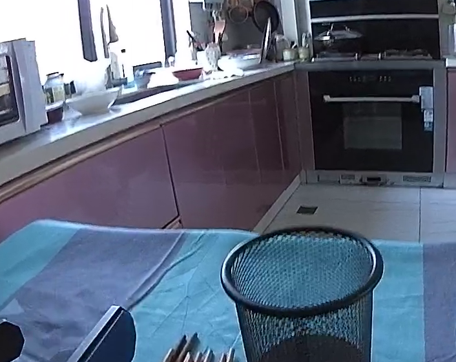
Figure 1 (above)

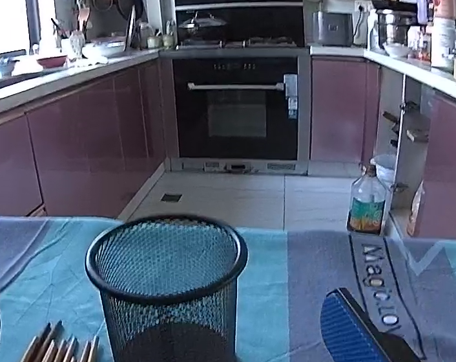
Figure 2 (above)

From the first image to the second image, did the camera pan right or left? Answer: right
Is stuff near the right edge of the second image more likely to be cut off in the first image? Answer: yes
